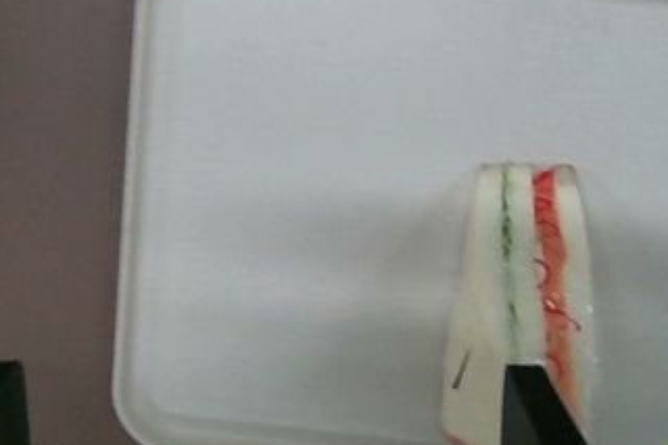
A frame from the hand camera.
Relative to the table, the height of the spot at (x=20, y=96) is 0.0 inches.
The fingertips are 9.8 inches off the table.
